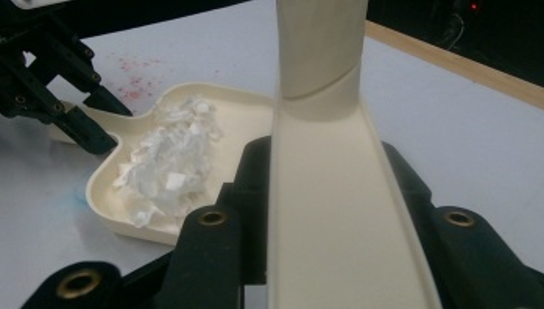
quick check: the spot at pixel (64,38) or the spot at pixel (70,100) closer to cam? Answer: the spot at pixel (64,38)
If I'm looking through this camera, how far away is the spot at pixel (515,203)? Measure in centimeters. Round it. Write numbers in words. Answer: twenty-five centimetres
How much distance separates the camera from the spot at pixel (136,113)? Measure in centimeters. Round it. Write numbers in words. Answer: thirty-four centimetres
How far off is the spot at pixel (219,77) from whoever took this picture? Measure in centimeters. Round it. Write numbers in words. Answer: thirty-nine centimetres
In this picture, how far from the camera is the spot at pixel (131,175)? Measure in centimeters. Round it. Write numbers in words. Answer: twenty-five centimetres
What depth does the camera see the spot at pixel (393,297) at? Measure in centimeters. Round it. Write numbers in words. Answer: six centimetres
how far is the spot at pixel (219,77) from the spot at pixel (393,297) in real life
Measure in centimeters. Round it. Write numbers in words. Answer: thirty-six centimetres
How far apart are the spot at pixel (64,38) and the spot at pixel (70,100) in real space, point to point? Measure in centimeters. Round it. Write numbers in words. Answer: ten centimetres
